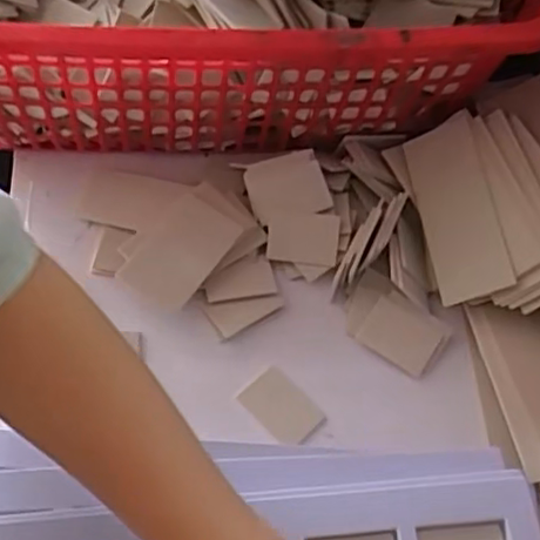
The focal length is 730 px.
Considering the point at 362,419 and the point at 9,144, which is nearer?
the point at 362,419

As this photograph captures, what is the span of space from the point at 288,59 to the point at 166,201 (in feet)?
0.503

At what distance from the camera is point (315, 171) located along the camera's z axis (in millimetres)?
557

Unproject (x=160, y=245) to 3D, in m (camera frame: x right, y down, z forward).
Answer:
(-0.083, -0.019, 0.550)

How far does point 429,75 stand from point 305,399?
0.248 meters

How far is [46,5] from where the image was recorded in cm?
57.0

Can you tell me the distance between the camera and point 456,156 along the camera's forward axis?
1.844 feet

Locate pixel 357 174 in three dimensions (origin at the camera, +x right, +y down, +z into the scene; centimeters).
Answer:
(6.8, -7.6, 58.0)

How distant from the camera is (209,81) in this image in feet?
1.680

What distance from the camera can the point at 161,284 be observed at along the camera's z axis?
541 mm

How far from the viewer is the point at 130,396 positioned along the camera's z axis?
333 millimetres

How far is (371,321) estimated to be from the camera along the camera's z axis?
1.793 feet

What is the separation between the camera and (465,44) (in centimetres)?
48.4

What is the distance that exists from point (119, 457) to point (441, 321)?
0.299 metres

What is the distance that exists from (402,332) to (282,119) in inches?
7.33

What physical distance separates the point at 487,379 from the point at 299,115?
0.239m

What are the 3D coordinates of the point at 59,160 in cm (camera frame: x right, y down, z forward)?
(-17.3, -9.0, 59.4)

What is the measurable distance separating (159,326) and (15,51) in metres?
0.210

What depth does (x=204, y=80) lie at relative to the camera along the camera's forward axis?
20.09 inches
